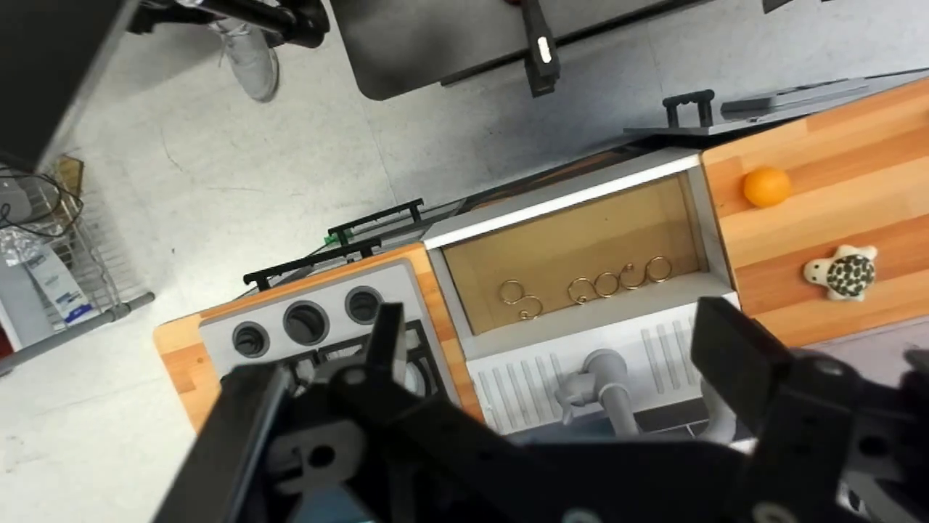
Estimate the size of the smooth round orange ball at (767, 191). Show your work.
Physical span ≈ 4.5 cm
Edges: (764, 167), (769, 206)
Span in the image = sqrt((769 - 764)^2 + (206 - 167)^2) = 39 px
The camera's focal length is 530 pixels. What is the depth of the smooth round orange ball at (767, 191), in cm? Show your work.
Depth = focal length * physical span / span in the image = 530 * 4.5 / 39 = 61.2 cm
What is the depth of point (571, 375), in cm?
68.1
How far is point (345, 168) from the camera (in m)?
1.233
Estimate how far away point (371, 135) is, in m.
1.207
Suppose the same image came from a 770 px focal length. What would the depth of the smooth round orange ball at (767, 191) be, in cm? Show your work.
Depth = focal length * physical span / span in the image = 770 * 4.5 / 39 = 88.8 cm
